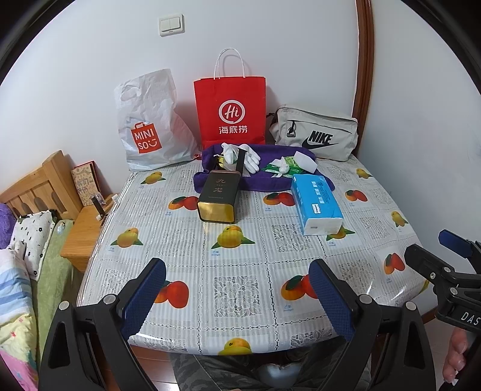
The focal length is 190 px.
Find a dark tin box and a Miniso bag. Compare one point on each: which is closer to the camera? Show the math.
Dark tin box: pixel (218, 197), depth ≈ 38.2 cm
Miniso bag: pixel (150, 132), depth ≈ 47.1 cm
Compare the depths: 38.2 < 47.1
Closer to the camera: dark tin box
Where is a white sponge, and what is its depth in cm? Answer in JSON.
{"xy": [305, 161], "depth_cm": 48.8}
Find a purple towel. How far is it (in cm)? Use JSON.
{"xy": [258, 183], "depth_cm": 47.7}
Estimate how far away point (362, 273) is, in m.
0.298
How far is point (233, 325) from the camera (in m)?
0.255
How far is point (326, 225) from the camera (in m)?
0.359
